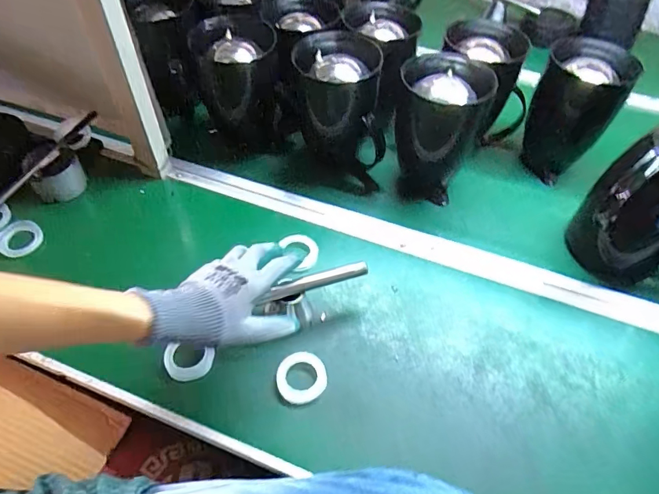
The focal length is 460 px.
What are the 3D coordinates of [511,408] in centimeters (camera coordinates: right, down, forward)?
(21.3, 19.0, 53.5)

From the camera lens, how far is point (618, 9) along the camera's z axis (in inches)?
39.60

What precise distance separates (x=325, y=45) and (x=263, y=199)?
0.838 feet

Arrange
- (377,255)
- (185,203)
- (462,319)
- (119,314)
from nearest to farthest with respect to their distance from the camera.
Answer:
(119,314) → (462,319) → (377,255) → (185,203)

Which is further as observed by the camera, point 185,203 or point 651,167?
point 185,203

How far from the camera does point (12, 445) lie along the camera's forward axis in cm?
54.4

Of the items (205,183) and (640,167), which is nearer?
(640,167)

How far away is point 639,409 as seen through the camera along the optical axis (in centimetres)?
53.1

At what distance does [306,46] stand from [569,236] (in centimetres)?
49.3

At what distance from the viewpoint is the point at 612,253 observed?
635 mm

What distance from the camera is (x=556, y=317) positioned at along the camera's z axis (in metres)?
0.61

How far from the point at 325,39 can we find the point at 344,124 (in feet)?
0.43

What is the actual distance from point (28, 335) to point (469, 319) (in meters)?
0.48

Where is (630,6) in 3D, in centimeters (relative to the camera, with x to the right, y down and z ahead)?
(65.7, -52.6, 99.6)

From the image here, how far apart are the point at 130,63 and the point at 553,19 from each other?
0.95 meters

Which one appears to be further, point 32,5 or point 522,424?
point 32,5

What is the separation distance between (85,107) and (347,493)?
0.68m

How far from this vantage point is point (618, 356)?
0.57 m

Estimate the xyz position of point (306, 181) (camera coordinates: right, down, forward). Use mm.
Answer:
(-42, -120, 836)

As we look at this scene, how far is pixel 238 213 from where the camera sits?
72.6 centimetres

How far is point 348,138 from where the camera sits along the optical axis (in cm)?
76.3

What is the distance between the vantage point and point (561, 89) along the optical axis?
2.371 ft

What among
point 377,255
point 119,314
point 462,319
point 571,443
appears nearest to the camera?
point 119,314
